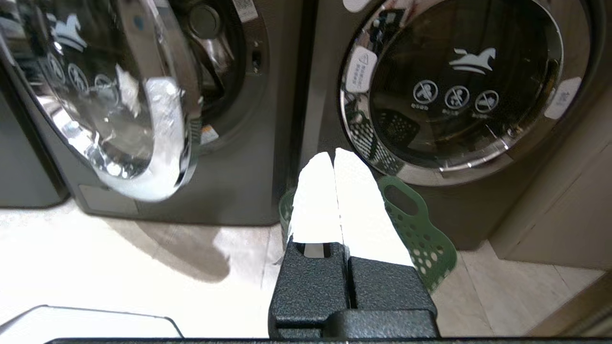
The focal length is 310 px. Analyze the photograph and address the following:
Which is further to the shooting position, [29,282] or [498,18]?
[29,282]

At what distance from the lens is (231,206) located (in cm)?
100.2

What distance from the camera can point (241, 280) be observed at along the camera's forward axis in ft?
3.02

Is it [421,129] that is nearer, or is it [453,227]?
[421,129]

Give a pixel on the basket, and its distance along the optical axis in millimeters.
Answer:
(421, 229), 779 millimeters

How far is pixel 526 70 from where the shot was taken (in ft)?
2.27

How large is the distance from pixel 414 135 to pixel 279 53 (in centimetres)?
38.6

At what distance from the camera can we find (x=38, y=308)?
1.839ft

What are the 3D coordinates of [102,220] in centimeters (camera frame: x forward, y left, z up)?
(102.9, 68.2, -15.7)

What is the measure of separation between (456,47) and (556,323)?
67.6 centimetres

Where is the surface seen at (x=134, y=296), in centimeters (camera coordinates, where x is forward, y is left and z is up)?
(84.8, 47.5, -33.8)

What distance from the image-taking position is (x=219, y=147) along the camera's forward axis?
85.6 centimetres

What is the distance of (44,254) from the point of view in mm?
916

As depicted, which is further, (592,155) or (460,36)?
(592,155)

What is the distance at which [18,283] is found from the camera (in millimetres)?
845

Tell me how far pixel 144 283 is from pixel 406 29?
93.0cm

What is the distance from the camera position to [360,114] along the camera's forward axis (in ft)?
2.48

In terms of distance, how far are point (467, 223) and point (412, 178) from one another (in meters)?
0.31
